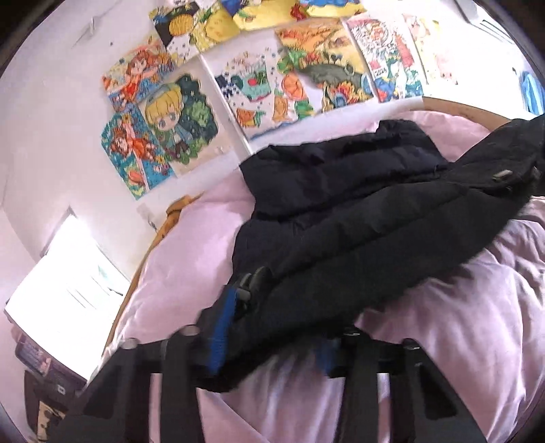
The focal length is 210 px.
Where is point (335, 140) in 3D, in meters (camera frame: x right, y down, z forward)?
(0.158, -0.229, 0.440)

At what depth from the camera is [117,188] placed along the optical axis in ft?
2.46

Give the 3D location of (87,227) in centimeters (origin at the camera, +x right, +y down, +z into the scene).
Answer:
(-100.6, -5.8, 85.0)

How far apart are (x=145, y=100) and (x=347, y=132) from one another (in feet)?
2.41

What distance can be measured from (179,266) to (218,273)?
0.260ft

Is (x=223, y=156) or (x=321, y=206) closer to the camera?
(x=321, y=206)

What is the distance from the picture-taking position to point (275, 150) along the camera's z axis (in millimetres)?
518

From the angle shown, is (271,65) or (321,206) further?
(271,65)

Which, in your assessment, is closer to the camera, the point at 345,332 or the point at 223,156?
the point at 345,332

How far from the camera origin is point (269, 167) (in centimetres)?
47.7

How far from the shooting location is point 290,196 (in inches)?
15.44

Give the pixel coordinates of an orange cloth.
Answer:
[174, 218]

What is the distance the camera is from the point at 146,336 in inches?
7.59

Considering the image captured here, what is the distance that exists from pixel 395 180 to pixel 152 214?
0.91m

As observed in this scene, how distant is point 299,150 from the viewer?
0.47 metres

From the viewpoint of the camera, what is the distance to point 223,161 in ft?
2.39

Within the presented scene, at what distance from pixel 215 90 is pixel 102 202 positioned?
0.73 m

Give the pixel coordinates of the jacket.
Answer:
(358,204)

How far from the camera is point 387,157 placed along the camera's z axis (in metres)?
0.35
